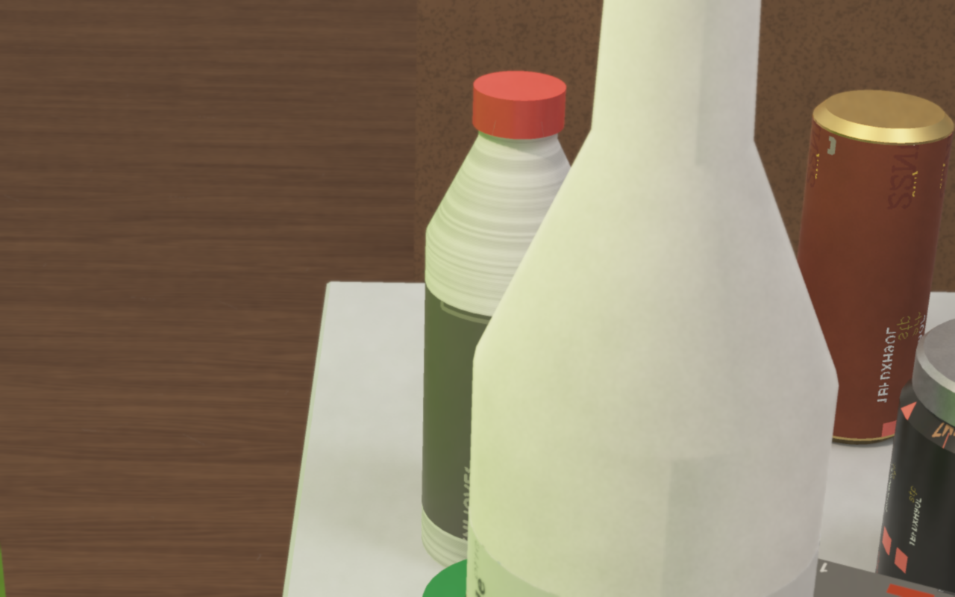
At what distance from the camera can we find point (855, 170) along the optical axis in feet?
2.25

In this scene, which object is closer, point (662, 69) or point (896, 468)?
point (662, 69)

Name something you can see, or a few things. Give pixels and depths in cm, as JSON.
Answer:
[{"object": "can", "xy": [872, 245], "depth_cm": 69.6}]

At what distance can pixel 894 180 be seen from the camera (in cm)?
68.5

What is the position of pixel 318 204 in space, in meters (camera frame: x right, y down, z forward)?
(-0.239, -0.142, 2.773)

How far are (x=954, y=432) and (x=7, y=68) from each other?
2.96 m

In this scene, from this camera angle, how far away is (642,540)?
0.36m

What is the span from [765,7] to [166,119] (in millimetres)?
1302

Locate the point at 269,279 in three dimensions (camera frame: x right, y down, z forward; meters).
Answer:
(-0.285, -0.026, 2.520)

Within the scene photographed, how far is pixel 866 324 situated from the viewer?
710 millimetres

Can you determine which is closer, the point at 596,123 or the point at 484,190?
the point at 596,123

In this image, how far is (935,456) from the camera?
0.58 meters

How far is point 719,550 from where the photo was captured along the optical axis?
1.185 feet

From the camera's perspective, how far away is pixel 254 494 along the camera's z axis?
6.586ft

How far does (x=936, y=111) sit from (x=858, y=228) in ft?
0.18

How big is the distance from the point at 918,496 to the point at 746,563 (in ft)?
0.78

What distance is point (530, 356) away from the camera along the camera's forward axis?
362 mm

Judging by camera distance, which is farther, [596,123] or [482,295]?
[482,295]
